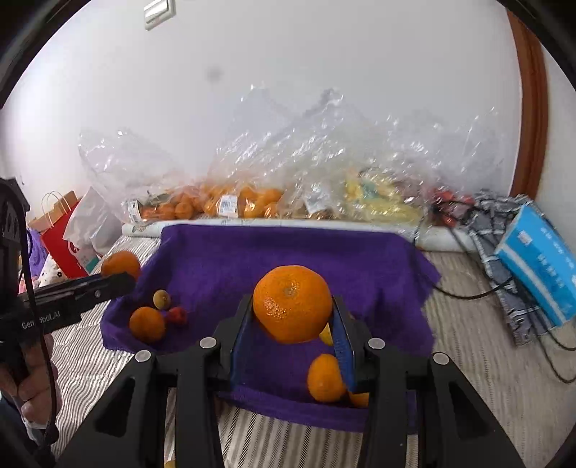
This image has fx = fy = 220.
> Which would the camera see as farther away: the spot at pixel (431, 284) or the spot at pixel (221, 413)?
spot at pixel (431, 284)
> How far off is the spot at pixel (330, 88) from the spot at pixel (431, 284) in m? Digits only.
0.345
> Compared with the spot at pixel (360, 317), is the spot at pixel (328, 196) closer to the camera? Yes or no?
No.
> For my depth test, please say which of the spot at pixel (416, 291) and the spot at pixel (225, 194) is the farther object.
spot at pixel (225, 194)
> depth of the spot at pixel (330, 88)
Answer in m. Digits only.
0.312
